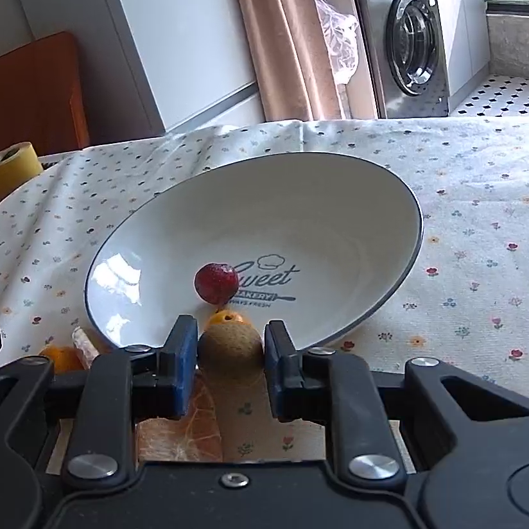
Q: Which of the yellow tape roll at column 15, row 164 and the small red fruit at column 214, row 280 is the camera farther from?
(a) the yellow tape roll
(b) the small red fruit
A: a
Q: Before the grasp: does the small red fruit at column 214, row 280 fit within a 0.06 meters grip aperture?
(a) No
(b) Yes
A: b
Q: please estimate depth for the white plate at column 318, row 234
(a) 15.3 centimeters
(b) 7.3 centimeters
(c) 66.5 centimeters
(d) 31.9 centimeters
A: d
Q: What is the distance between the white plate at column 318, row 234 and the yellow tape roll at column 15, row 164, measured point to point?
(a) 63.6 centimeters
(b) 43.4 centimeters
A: b
